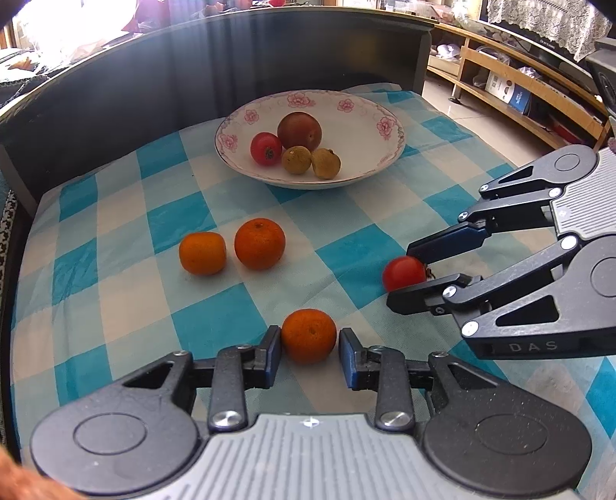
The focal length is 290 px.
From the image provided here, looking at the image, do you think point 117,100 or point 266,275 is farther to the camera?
point 117,100

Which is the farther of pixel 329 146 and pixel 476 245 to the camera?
pixel 329 146

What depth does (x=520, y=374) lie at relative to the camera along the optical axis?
142mm

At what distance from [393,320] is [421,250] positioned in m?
0.047

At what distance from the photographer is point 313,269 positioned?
0.635 feet

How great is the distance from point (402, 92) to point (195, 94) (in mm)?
279

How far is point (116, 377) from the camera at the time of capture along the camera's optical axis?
14.1 centimetres

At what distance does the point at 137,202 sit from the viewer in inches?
9.07

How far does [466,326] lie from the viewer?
97mm

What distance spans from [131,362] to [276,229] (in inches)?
5.07

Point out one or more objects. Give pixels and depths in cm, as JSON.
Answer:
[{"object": "blue-and-white checked cloth", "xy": [127, 269], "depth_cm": 18.9}, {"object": "small red fruit", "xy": [266, 149], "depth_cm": 22.6}, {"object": "red tomato", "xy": [404, 273], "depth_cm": 16.1}, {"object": "dark curved backboard", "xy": [154, 77], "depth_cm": 21.8}, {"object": "dark red fruit", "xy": [299, 131], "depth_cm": 23.1}, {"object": "white flowered plate", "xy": [370, 112], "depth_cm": 27.1}]

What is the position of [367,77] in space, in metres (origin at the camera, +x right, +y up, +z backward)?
(0.084, 0.279, -0.349)

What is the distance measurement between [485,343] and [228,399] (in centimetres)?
8.8

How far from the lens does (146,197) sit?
233 mm

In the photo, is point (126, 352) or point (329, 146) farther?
point (329, 146)

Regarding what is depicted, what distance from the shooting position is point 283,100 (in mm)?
288

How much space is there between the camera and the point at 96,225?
0.214 metres

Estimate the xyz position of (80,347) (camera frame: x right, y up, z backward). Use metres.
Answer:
(-0.162, -0.057, -0.148)
